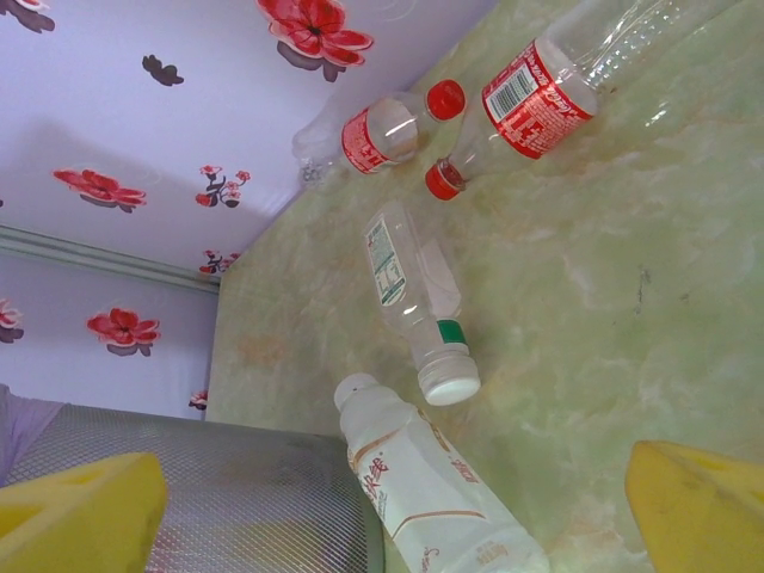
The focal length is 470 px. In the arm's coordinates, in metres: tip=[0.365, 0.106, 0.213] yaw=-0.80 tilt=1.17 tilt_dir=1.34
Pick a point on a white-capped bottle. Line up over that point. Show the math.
White-capped bottle: at (449, 525)
Where the gripper would land: (754, 484)
Offset right in the image ≈ -0.131 m
Offset up in the image ≈ -0.015 m
Image right, in the arm's axes = (cos(yaw), sin(yaw)) = (cos(-0.80), sin(-0.80)) = (0.697, -0.717)
Image up, in the arm's axes = (-sin(yaw), cos(yaw)) = (0.717, 0.697)
Move = offset right × image right + offset up × image up = -0.131 × (0.697, -0.717) + (-0.015) × (0.717, 0.697) = (-0.102, 0.083) m
Goal = tip + move = (0.365, 0.106) + (-0.102, 0.083) = (0.263, 0.189) m
Distance to move = √((-0.102)² + 0.083²) = 0.132 m
Lined up already (within 0.02 m)? 0.132 ≥ 0.02, so no
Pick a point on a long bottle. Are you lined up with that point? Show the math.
Long bottle: at (601, 47)
Where the gripper would land: (754, 484)
Offset right in the image ≈ 0.015 m (as if seen from straight overhead; perspective puts the point's pixel left of the landing spot)
Offset up in the image ≈ 0.225 m
Image right, in the arm's axes = (cos(yaw), sin(yaw)) = (cos(-0.80), sin(-0.80)) = (0.697, -0.717)
Image up, in the arm's axes = (-sin(yaw), cos(yaw)) = (0.717, 0.697)
Move = offset right × image right + offset up × image up = 0.015 × (0.697, -0.717) + 0.225 × (0.717, 0.697) = (0.172, 0.146) m
Goal = tip + move = (0.365, 0.106) + (0.172, 0.146) = (0.537, 0.252) m
Distance to move = √(0.172² + 0.146²) = 0.226 m
Lined up (within 0.02 m)? 0.226 ≥ 0.02, so no
